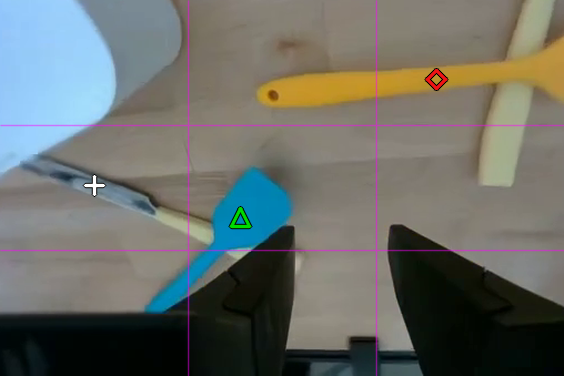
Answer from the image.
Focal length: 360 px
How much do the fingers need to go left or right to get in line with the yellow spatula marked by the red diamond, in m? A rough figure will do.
0.06 m right, roughly.
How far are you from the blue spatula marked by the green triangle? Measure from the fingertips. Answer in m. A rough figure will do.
0.13 m in a straight line.
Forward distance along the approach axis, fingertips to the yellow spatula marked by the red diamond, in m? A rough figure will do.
Looks like 0.09 m.
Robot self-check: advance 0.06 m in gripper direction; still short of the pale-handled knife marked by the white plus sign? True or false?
True.
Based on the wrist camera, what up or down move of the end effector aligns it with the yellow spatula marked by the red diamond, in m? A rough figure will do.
Looks like 0.04 m up.
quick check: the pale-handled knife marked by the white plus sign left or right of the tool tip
Left, judging by the image.
